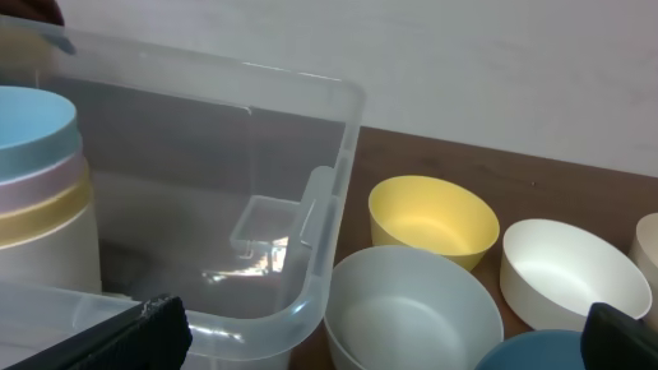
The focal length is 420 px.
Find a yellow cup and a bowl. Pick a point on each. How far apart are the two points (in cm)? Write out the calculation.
Yellow cup: at (431, 217), depth: about 42.1 cm
Bowl: at (415, 328), depth: about 30.3 cm
Difference across the image: about 7.6 cm
Depth difference = 42.1 - 30.3 = 11.8 cm
Distance = sqrt(difference across the image^2 + depth difference^2) = sqrt(7.6^2 + 11.8^2) = 14.0 cm
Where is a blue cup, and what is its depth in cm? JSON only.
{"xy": [27, 115], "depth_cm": 22.1}
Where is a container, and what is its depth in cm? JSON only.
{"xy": [219, 134], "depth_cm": 36.3}
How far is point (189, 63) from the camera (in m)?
0.34
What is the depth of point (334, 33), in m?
0.53
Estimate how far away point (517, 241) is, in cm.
38.0
